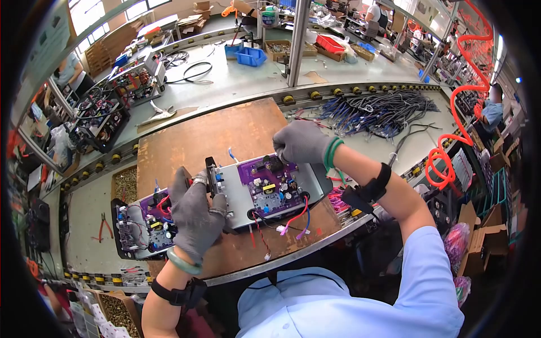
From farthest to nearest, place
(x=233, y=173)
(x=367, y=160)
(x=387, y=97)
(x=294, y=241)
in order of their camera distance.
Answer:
(x=387, y=97), (x=294, y=241), (x=233, y=173), (x=367, y=160)

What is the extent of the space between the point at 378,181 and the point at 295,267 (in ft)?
3.41

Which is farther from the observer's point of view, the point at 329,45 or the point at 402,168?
the point at 329,45

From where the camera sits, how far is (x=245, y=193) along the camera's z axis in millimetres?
378

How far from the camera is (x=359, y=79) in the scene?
2.756ft

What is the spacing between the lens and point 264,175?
38.1 centimetres

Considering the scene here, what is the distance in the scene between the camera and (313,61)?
889mm

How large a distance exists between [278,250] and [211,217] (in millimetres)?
259

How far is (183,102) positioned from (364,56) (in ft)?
4.26

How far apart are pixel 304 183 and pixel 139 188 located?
58.7 cm

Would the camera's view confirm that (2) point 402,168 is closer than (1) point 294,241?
No

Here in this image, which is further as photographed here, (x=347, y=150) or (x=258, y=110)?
(x=258, y=110)

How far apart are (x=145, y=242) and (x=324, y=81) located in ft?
3.23

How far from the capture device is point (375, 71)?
37.98 inches

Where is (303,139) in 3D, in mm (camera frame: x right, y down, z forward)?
(61, -43, 291)

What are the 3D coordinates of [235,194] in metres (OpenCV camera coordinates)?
(-0.075, 0.067, 0.382)

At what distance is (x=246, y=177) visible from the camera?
0.38m

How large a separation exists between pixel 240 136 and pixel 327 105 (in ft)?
1.52

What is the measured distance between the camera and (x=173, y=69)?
2.780 feet

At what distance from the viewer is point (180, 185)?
0.30 meters

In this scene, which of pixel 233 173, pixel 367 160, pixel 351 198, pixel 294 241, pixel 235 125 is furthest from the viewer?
pixel 235 125

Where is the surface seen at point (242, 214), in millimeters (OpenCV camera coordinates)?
(-56, 107, 357)

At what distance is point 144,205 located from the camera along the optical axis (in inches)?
13.15
